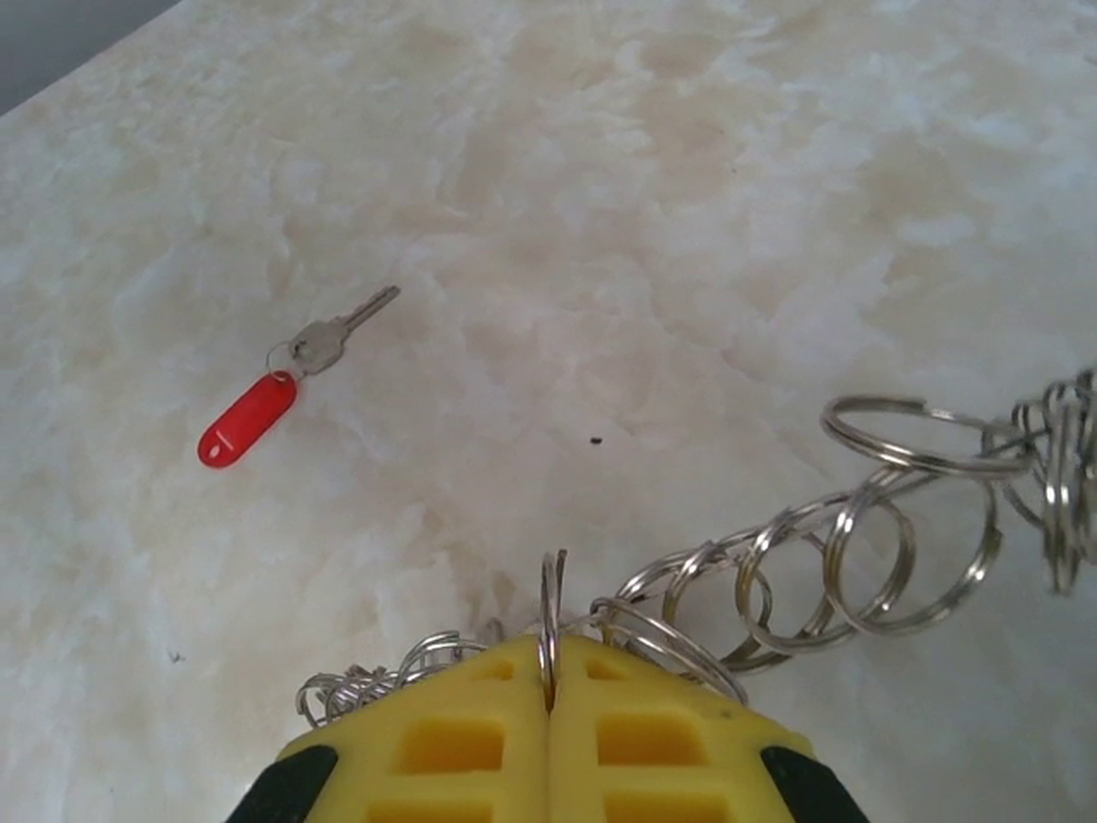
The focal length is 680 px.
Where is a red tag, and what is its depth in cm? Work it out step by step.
Position in the image: (271, 395)
Endpoints: (204, 463), (290, 377)
Apparent size = √((290 − 204)² + (463 − 377)²) = 122 px
Actual size ≈ 4.8 cm
Depth = focal length × actual size ÷ apparent size = 680 × 4.8 ÷ 122 = 26.8 cm
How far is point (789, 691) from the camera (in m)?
0.187
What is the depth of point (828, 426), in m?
0.216
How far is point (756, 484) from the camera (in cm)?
21.7
